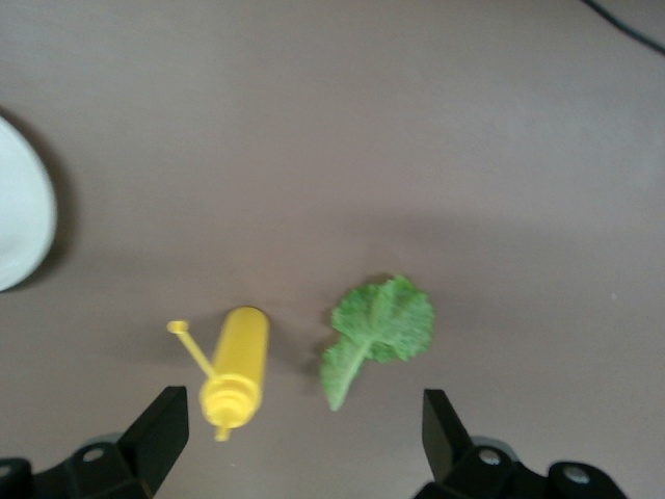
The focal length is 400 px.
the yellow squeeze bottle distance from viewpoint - 34.2 cm
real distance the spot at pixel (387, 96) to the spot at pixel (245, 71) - 14.1 cm
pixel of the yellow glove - not in the image
